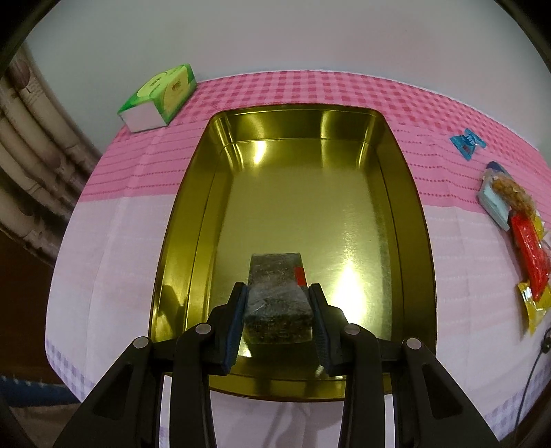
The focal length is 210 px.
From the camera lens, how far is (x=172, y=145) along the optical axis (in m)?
0.254

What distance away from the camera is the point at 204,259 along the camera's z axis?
0.172m

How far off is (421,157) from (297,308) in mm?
234

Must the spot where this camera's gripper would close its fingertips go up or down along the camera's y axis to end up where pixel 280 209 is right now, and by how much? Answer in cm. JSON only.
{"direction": "up", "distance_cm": 5.5}

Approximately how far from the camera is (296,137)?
0.720ft

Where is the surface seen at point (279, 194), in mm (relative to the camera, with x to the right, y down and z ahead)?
(3, -36, 194)

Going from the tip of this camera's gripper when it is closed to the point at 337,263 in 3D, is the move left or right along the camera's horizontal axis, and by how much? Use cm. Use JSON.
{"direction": "right", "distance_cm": 4.9}

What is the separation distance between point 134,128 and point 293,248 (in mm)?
351

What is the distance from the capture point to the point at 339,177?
0.196m

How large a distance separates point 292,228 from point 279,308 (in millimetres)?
87

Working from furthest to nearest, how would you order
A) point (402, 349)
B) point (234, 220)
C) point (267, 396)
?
1. point (234, 220)
2. point (267, 396)
3. point (402, 349)

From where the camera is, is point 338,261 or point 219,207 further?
point 219,207

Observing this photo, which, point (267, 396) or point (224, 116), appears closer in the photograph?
point (267, 396)

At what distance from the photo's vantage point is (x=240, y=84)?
313 millimetres

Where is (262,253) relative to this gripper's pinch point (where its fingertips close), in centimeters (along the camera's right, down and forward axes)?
(-1.1, -1.8, 4.1)

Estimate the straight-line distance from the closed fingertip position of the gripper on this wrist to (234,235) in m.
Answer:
0.070

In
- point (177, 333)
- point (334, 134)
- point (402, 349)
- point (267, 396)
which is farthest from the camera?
point (334, 134)

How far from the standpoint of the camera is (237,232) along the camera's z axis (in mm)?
182

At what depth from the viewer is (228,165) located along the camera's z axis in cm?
21.4

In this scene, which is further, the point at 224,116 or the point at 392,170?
the point at 224,116

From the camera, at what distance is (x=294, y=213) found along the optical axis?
0.603ft

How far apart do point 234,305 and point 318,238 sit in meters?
0.098

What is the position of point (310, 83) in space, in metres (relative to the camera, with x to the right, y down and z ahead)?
(0.058, -0.250, 0.288)

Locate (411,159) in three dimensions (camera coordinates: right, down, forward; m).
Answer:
(0.160, -0.087, 0.202)

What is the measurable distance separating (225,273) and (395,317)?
14.2cm

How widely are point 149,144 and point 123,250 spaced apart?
0.581ft

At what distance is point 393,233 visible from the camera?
0.546ft
